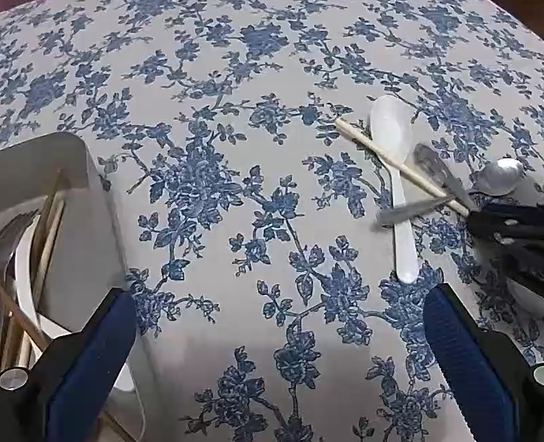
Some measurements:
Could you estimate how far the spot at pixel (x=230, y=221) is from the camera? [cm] 27.5
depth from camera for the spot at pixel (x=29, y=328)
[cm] 20.0
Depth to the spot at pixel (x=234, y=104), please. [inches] 13.5
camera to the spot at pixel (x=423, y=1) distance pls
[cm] 47.5
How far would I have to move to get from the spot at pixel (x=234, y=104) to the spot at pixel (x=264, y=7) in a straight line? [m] 0.188
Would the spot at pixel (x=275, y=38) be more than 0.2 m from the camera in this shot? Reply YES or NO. YES
